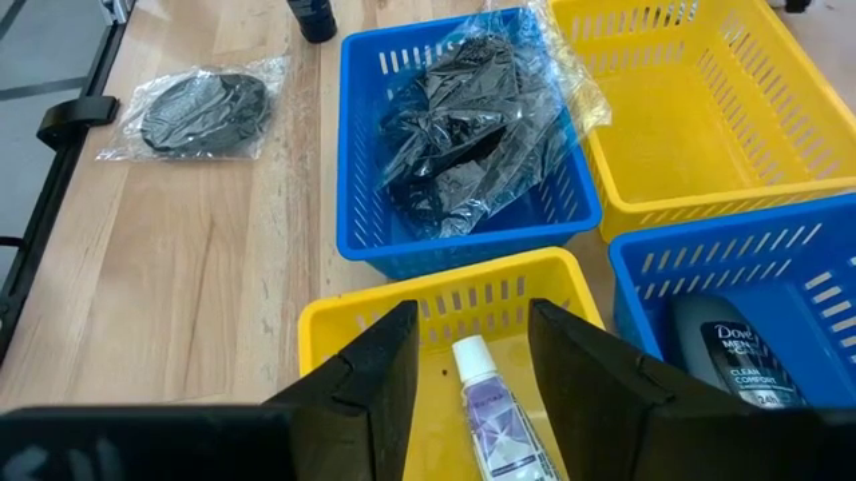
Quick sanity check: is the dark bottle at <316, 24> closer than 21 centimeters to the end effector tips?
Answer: no
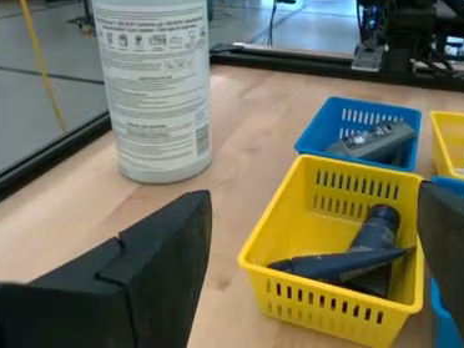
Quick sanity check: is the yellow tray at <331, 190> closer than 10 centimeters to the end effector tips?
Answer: no
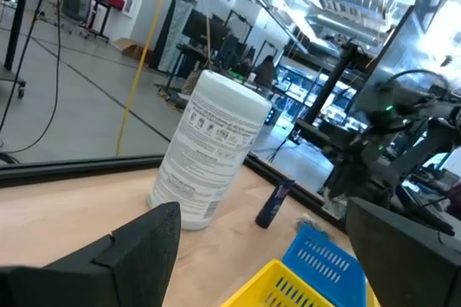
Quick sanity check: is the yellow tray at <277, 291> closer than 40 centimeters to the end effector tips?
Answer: yes
